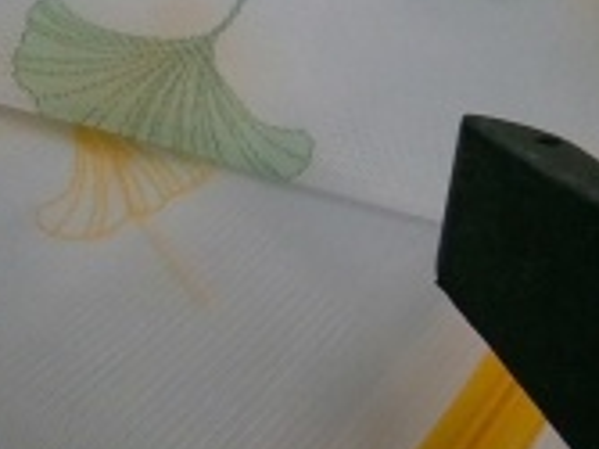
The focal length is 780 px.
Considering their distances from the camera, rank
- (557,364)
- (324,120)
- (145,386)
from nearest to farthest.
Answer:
1. (557,364)
2. (145,386)
3. (324,120)

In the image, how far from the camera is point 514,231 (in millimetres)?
94

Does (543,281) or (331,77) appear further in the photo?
(331,77)

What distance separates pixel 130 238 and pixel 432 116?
65 mm

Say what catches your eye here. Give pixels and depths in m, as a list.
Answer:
- fabric (166, 113): 0.137 m

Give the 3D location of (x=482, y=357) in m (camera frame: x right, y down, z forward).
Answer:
(0.029, 0.021, 0.137)

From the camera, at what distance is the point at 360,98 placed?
0.500ft

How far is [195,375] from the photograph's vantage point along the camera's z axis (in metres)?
0.12

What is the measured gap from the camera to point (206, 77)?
0.14 metres

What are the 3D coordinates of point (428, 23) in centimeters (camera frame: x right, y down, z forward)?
(2.6, -4.1, 16.6)

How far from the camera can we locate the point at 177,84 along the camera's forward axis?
140 millimetres

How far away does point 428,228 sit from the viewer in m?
0.14

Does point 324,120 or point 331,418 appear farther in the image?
point 324,120

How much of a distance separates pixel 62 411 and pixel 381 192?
6.8 cm

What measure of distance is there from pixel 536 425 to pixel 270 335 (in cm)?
4.4

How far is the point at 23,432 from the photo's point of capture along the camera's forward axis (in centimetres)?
10.6

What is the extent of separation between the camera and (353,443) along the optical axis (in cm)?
12.3

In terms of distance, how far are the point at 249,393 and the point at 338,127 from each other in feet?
0.17
